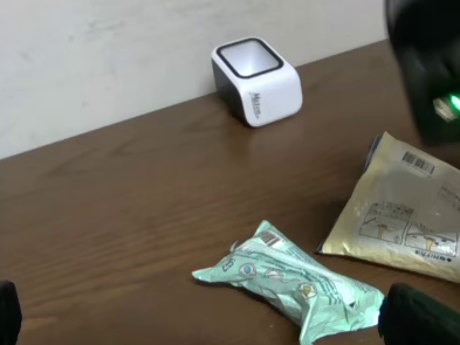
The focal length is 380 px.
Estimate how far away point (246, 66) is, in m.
0.50
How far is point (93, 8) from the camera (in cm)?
51.3
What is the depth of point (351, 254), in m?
0.30
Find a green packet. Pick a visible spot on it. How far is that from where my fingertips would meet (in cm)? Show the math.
Where the fingertips would meet: pixel (192, 303), depth ~ 9.5 cm
Green packet: pixel (330, 303), depth ~ 24.2 cm
Forward = object depth - fingertip depth = 24.2 - 9.5 = 14.7 cm
Right of the fingertips ~ 8.7 cm
Down from the fingertips ~ 5.2 cm
Total distance = sqrt(forward**2 + right**2 + down**2) = sqrt(14.7**2 + 8.7**2 + 5.2**2) = 17.9 cm
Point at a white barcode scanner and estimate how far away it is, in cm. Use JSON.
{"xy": [258, 82], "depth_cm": 47.7}
